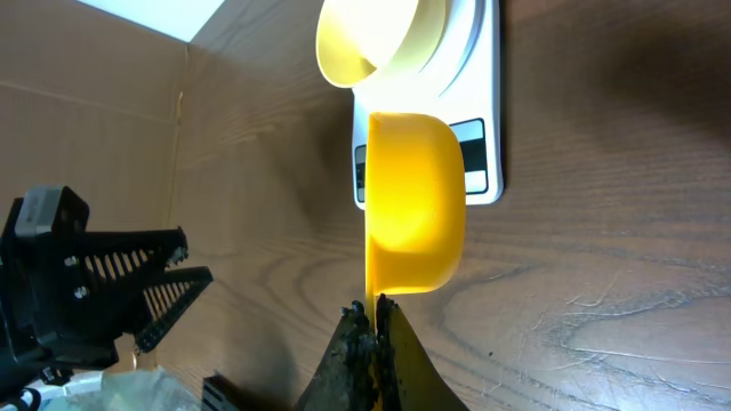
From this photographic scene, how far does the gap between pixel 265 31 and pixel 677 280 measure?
0.625 m

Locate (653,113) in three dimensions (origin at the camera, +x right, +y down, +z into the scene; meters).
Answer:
(0.167, -0.052, 0.210)

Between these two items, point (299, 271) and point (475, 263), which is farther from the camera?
point (299, 271)

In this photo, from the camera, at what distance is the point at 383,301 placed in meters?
0.093

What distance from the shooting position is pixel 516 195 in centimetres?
26.4

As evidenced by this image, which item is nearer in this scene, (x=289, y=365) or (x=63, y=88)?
(x=289, y=365)

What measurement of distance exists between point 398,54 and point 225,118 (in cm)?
53.1

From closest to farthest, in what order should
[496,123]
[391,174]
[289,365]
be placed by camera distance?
[391,174]
[496,123]
[289,365]

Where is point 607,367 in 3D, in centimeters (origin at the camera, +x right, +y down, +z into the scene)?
(14.2, 9.5, 21.3)

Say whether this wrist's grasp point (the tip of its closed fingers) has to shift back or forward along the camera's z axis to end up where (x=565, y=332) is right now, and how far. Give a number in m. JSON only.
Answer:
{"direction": "forward", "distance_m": 0.136}

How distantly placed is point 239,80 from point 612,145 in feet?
2.011

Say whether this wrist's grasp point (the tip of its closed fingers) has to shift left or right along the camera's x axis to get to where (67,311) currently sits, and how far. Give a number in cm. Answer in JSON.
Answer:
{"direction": "left", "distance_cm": 16.7}

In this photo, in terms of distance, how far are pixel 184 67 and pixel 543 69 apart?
94.1cm

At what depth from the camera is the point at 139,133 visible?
34.49 inches

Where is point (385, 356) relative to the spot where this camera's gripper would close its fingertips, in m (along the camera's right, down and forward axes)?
(0.005, -0.006, -0.025)

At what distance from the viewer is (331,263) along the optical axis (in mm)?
412

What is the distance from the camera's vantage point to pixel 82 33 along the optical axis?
81.4 cm

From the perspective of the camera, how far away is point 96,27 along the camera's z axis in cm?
83.0

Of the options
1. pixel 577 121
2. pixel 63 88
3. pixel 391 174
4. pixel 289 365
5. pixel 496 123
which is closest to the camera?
pixel 391 174

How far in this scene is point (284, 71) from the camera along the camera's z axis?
1.791ft

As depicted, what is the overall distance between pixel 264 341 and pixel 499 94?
423mm

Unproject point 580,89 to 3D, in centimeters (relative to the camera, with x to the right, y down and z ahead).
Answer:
(14.3, -7.5, 24.0)

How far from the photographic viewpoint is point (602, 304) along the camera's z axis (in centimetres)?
21.8

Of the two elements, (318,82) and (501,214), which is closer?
(501,214)

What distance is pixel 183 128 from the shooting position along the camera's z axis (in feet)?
2.968

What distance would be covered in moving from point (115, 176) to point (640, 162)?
95.4 centimetres

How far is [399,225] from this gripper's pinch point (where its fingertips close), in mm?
31
